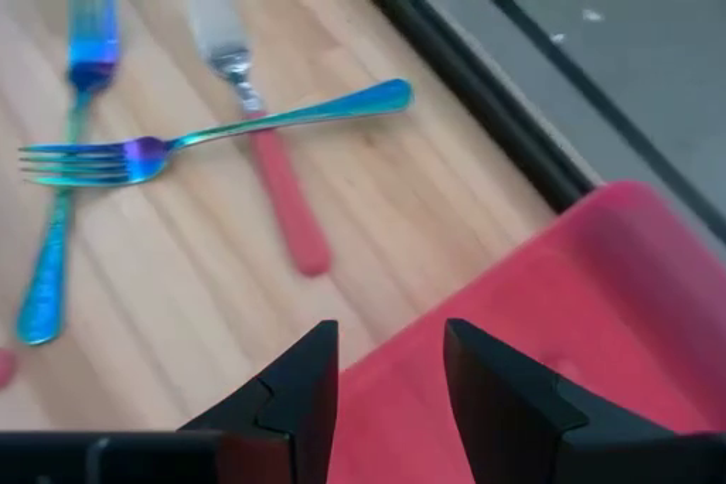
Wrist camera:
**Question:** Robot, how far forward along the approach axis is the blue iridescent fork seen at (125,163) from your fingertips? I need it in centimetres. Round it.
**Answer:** ~15 cm

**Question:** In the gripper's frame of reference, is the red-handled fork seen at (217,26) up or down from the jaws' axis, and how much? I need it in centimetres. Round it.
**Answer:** Up by 9 cm

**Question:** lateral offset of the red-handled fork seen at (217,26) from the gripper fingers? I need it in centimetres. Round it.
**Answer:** Left by 10 cm

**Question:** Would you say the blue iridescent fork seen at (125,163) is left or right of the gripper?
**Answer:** Left

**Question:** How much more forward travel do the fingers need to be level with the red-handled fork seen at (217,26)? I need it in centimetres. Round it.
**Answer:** ~22 cm

